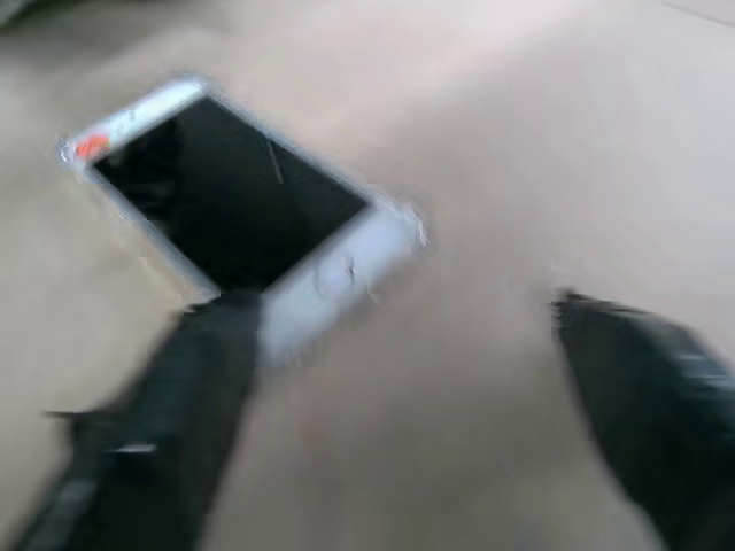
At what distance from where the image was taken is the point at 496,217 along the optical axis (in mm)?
132

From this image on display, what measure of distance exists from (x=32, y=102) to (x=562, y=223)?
22.8 cm

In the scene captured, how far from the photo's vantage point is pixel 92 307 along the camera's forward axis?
0.442 feet

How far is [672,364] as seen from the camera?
0.064 metres

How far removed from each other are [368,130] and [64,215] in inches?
4.45

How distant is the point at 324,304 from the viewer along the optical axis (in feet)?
0.378

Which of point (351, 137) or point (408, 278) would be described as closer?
point (408, 278)

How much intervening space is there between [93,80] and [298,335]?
178 mm

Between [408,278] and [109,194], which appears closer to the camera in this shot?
[408,278]

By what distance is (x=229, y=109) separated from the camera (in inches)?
6.69

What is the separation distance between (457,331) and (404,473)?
0.037 metres

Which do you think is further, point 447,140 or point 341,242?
point 447,140

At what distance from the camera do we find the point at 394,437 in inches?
3.82

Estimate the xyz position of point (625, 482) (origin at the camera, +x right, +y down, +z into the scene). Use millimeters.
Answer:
(40, 32, 69)

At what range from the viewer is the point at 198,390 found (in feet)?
0.206

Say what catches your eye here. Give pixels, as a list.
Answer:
- phone (231, 195)

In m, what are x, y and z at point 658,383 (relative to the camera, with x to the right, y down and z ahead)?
(0.043, 0.016, 0.065)

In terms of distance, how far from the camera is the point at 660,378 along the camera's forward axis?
6.5 centimetres
